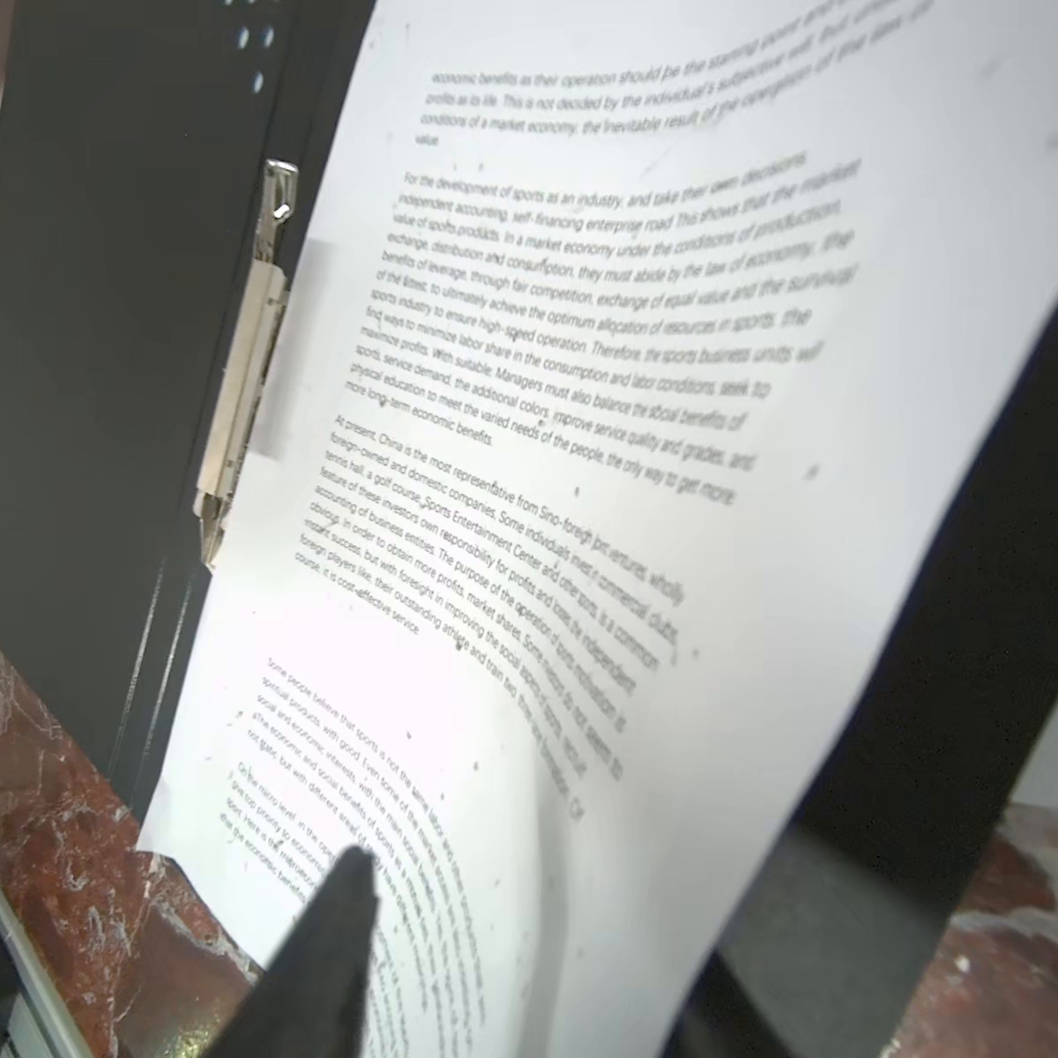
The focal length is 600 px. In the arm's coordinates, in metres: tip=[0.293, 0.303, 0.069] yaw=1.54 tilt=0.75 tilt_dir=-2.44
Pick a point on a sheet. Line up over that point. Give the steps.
Sheet: at (577, 458)
Where the gripper would land: (595, 781)
Error right in the image: about -0.004 m
Error up in the image: about 0.071 m
Image right, in the arm's axes = (cos(yaw), sin(yaw)) = (cos(1.54), sin(1.54)) = (0.031, 1.000)
Image up, in the arm's axes = (-sin(yaw), cos(yaw)) = (-1.000, 0.031)
Move = error right * image right + error up * image up = -0.004 * (0.031, 1.000) + 0.071 * (-1.000, 0.031) = (-0.071, -0.002) m
Goal = tip + move = (0.293, 0.303) + (-0.071, -0.002) = (0.222, 0.301) m
Length of the move = sqrt((-0.071)^2 + (-0.002)^2) = 0.071 m
Lined up already (within 0.02 m)? 0.071 >= 0.02, so no
